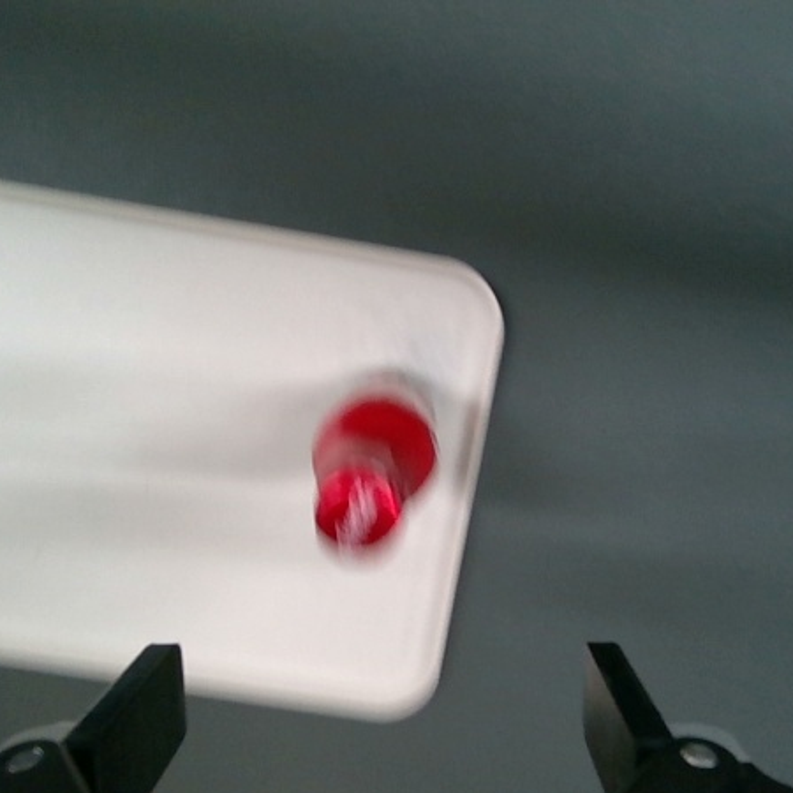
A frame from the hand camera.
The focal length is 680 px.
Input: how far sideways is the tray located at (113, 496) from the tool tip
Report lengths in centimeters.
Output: I'd say 16.9 cm to the left.
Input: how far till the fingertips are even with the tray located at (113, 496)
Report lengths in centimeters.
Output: 23.6 cm from the fingertips.
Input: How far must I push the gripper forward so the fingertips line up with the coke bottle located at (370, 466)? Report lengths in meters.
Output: About 0.071 m.
